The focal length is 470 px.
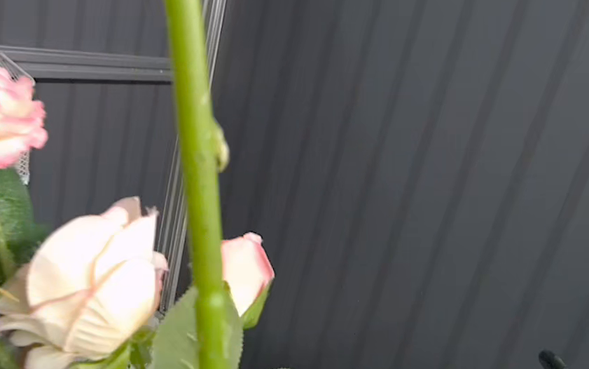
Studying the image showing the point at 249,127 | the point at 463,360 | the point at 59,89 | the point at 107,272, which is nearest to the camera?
the point at 107,272

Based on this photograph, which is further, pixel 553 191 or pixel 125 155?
pixel 125 155

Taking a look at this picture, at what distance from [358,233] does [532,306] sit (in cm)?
22.7

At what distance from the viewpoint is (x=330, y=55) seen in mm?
715

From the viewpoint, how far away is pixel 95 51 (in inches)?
24.85

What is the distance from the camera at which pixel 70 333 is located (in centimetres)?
18.1

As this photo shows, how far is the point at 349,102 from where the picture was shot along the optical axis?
2.338 feet

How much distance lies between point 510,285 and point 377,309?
0.592 feet

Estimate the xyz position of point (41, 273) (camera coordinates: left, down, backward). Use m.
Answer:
(0.105, 0.035, -0.180)

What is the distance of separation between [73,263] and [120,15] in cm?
55.7

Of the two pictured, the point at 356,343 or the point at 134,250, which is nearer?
the point at 134,250

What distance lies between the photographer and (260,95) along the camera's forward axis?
78.2 cm

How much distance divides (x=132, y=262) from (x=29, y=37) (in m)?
0.477

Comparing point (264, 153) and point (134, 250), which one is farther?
point (264, 153)

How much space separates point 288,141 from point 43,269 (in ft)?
1.984

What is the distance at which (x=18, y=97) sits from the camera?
0.175 metres

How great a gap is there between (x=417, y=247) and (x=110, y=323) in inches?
22.22

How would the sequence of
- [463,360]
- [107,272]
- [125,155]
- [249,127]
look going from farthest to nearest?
[249,127] > [125,155] > [463,360] > [107,272]

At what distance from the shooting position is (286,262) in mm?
812

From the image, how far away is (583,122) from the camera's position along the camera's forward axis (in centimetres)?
59.0

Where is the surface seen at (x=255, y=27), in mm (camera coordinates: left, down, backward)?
(68, -242, -768)

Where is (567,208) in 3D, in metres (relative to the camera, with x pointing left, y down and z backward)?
(-0.305, 0.025, -0.611)

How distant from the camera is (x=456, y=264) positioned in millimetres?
680
